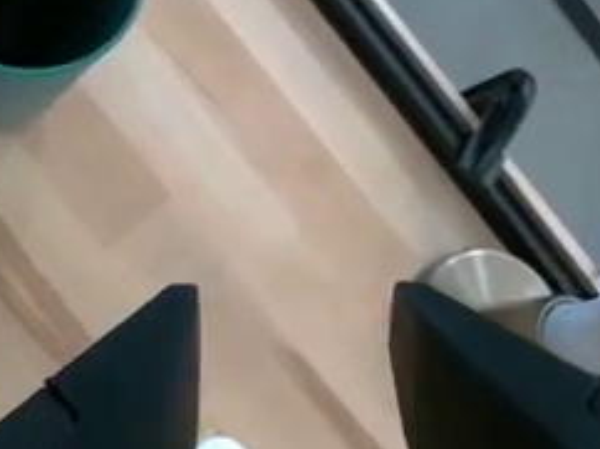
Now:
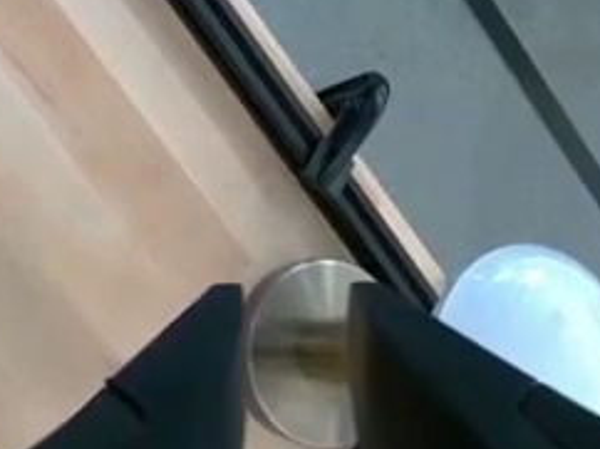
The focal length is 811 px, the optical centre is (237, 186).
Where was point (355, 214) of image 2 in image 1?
[508, 205]
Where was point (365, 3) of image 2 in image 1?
[463, 22]
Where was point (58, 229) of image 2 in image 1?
[233, 224]
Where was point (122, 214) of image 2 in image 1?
[289, 210]
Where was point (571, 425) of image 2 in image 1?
on the gripper
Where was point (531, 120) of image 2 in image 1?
out of view
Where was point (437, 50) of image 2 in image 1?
[539, 66]
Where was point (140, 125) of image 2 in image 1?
[301, 126]
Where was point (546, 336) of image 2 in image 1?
out of view
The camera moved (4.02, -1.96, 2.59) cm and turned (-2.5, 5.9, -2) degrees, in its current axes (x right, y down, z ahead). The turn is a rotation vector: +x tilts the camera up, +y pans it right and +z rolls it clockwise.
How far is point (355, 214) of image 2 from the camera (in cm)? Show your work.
Match in image 1: (508, 205)
Lens distortion: small
Corrected for the turn = (508, 205) rotated by (2.5, -5.9, 2) degrees = (418, 177)
Disparity in x = 418 - 355 = 63 px
Pixels from centre = 418 - 237 = 181 px
Depth = (focal length * move right - pixels from centre * move ahead) / disparity = (811 * 4.02 - 181 * 2.59) / 63 = (3260.22 - 468.79) / 63 = 2791.43 / 63 = 44.3 cm
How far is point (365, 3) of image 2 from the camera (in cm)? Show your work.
Match in image 1: (463, 22)
Lens distortion: small
Corrected for the turn = (463, 22) rotated by (2.5, -5.9, 2) degrees = (383, -4)
Disparity in x = 383 - 365 = 18 px
Pixels from centre = 383 - 237 = 146 px
Depth = (focal length * move right - pixels from centre * move ahead) / disparity = (811 * 4.02 - 146 * 2.59) / 18 = (3260.22 - 378.14) / 18 = 2882.08 / 18 = 160.1 cm
